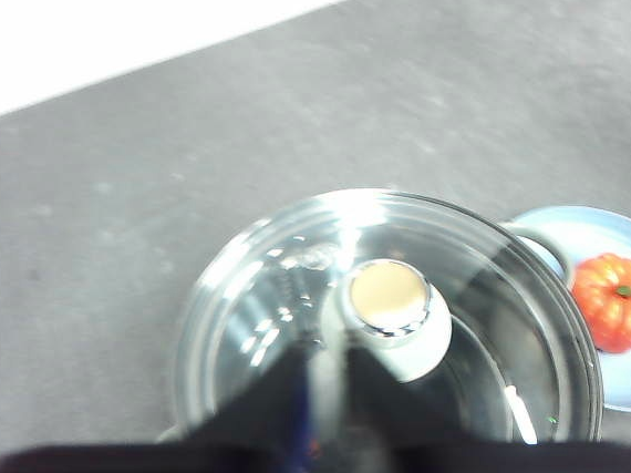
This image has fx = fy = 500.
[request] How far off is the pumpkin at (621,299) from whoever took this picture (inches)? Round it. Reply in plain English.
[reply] I'd say 15 inches.
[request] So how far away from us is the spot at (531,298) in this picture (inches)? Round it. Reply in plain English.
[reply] 13 inches from the camera.
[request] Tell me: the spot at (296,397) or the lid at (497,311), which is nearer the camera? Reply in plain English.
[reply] I'd say the spot at (296,397).
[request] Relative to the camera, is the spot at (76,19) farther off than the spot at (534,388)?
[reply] Yes.
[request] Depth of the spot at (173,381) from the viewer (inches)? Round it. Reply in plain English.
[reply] The camera is 11 inches from the spot at (173,381).
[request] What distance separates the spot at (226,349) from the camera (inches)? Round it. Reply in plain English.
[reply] It's roughly 13 inches from the lens.
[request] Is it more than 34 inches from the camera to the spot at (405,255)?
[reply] No.
